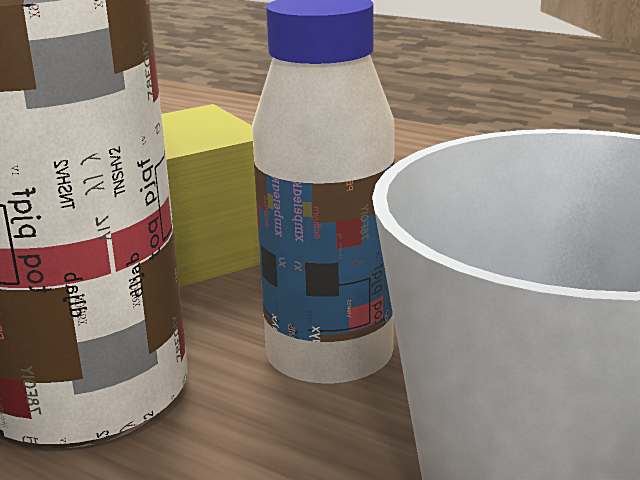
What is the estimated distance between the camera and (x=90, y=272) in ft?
0.79

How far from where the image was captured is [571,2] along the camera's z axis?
4.70m

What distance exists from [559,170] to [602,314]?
8.5 cm

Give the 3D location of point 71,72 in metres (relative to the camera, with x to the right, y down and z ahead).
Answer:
(-0.058, -0.039, 0.221)

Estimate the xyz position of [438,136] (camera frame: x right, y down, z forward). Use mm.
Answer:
(63, -55, 501)

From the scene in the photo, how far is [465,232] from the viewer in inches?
9.48

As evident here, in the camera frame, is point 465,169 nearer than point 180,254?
Yes

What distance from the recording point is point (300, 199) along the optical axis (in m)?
0.27

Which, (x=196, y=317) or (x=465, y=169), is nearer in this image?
(x=465, y=169)

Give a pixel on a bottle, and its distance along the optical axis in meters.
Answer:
[322,192], 0.266 meters

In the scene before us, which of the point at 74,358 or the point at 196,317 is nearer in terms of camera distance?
the point at 74,358

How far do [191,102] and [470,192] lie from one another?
358 mm

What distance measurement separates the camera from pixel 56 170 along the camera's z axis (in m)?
0.23

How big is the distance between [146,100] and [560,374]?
12.7 centimetres

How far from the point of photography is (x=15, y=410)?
25.7cm

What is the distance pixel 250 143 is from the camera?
348mm

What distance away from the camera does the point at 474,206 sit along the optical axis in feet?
0.79

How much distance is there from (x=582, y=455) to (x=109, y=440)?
14.2 cm
